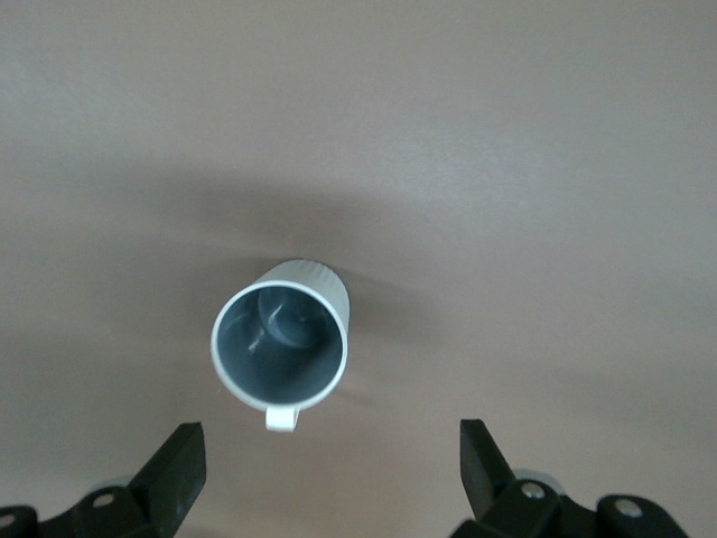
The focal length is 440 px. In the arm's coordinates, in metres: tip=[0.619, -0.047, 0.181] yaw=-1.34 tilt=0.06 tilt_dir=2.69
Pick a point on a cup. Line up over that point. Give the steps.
Cup: at (280, 333)
Where the gripper would land: (353, 310)
Gap right in the image ~ -0.057 m
Gap up in the image ~ -0.017 m
Image right, in the arm's axes = (cos(yaw), sin(yaw)) = (cos(-1.34), sin(-1.34)) = (0.229, -0.973)
Image up, in the arm's axes = (-sin(yaw), cos(yaw)) = (0.973, 0.229)
Move = gap right * image right + gap up * image up = -0.057 * (0.229, -0.973) + (-0.017) * (0.973, 0.229) = (-0.030, 0.052) m
Target = tip + move = (0.619, -0.047) + (-0.030, 0.052) = (0.589, 0.005) m
Length of the move = sqrt((-0.030)**2 + 0.052**2) = 0.060 m
Already lined up (within 0.02 m)? 0.060 >= 0.02, so no
